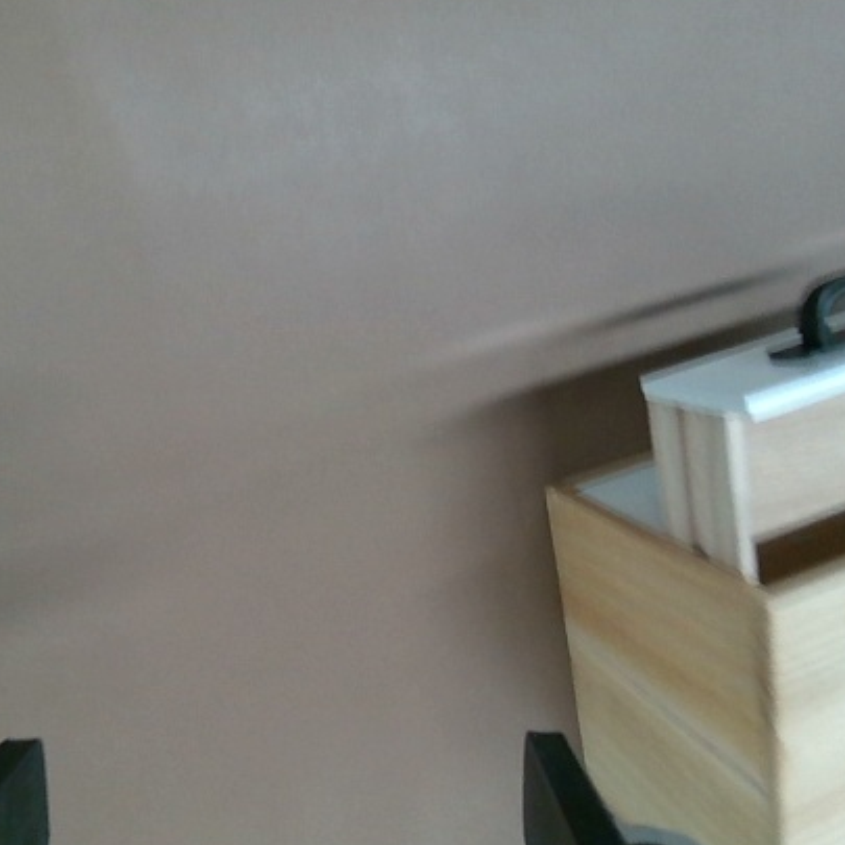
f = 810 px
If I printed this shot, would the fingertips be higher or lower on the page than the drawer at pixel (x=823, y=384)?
lower
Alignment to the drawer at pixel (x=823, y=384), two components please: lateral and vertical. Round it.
9 in right / 3 in up
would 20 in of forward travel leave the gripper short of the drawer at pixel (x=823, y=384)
no
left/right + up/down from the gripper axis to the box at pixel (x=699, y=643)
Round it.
8 in right / 3 in down
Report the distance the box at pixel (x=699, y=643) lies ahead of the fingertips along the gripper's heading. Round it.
~11 in
